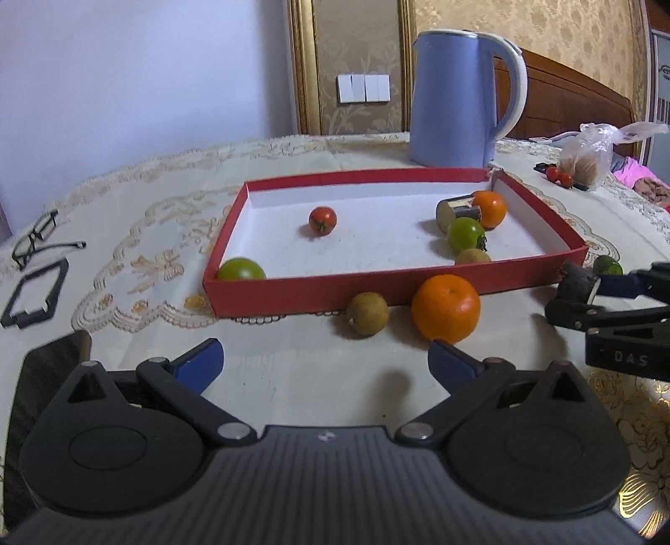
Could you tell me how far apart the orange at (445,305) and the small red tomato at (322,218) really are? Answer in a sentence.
The Euclidean distance from the orange at (445,305) to the small red tomato at (322,218) measures 14.9 centimeters.
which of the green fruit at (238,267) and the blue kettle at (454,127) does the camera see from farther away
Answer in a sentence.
From the camera's viewpoint, the farther of the green fruit at (238,267) and the blue kettle at (454,127) is the blue kettle.
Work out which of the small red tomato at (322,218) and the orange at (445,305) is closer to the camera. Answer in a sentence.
Of the small red tomato at (322,218) and the orange at (445,305), the camera is closer to the orange.
